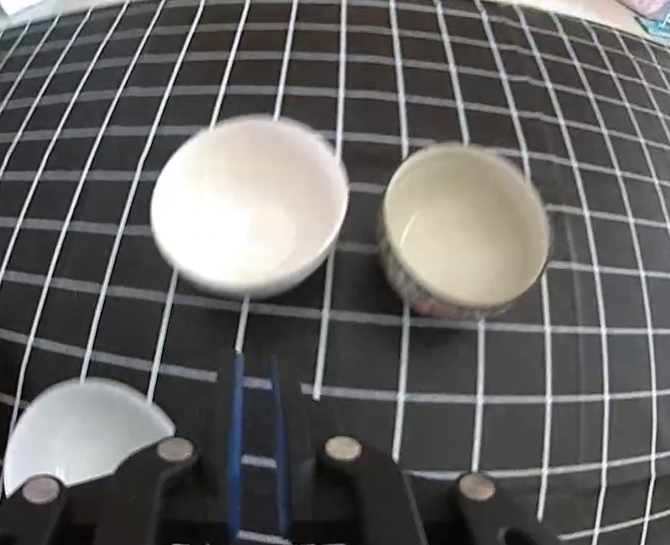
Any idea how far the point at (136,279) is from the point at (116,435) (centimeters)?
11 centimeters
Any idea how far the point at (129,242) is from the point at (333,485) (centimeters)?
26 centimeters
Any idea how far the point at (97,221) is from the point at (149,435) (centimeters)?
17 centimeters
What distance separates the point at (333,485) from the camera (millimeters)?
74 millimeters
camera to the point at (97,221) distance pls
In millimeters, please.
291 millimeters
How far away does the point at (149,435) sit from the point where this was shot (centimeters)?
21 centimeters
